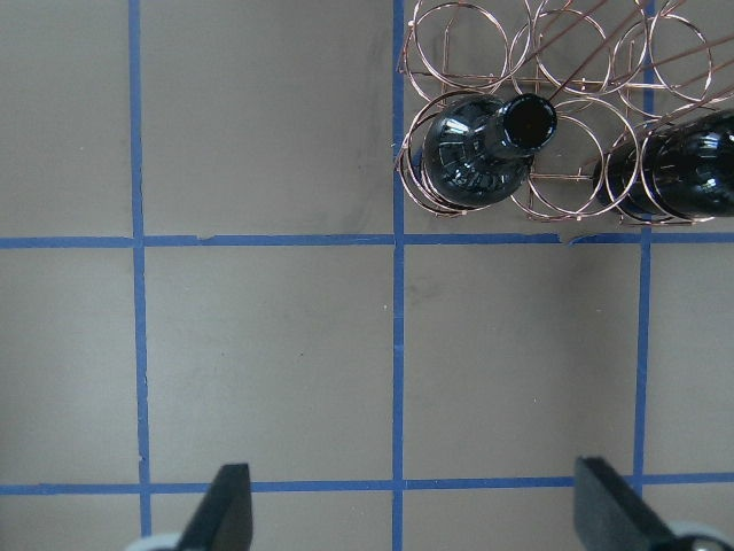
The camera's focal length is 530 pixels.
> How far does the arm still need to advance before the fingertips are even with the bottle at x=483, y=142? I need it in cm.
14.3 centimetres forward.
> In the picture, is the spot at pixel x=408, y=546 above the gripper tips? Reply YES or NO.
NO.
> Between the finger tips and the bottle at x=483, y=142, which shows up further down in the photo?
The finger tips.
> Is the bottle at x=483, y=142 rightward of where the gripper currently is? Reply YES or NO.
YES.
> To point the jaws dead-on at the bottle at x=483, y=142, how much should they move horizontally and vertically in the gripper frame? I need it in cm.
5.0 centimetres right and 11.9 centimetres up.
